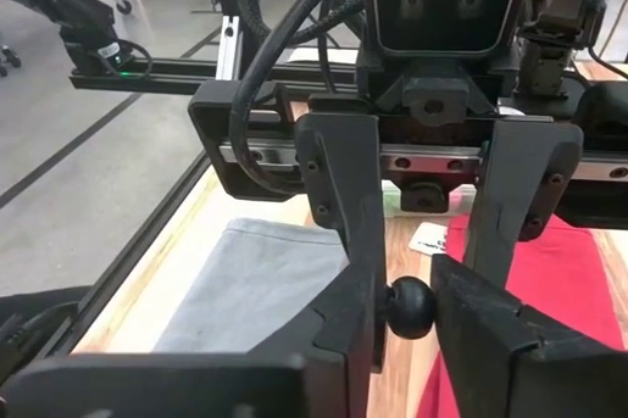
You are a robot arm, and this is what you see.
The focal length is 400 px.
Along the approach direction, how far must the gripper still advance to reach the red cloth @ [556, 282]?
154 mm in the pointing direction.

Is the red cloth on the gripper's right or left side?
Easy: right.

